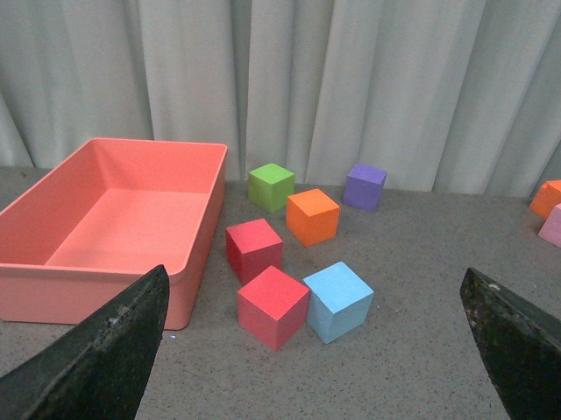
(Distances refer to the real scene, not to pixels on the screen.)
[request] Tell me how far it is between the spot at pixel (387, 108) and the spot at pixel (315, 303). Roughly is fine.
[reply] 42 cm.
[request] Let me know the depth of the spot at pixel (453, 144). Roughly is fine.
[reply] 69 cm.
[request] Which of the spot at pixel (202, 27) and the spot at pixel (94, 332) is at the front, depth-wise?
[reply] The spot at pixel (94, 332).
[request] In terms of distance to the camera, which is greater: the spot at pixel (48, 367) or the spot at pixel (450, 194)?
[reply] The spot at pixel (450, 194).
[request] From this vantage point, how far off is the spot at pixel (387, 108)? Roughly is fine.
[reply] 65 cm.
